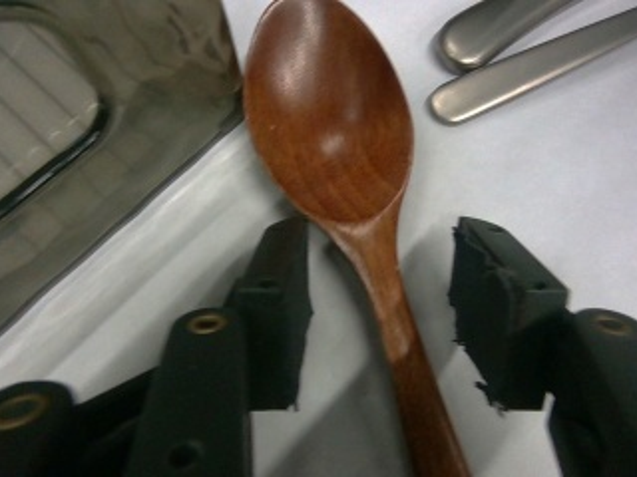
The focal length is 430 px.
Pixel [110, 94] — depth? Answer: 3.3 inches
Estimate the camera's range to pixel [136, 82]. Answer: 3.4 inches
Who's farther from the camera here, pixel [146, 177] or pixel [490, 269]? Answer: pixel [146, 177]
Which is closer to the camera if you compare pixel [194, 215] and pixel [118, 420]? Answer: pixel [118, 420]
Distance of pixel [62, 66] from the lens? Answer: 5.2 inches
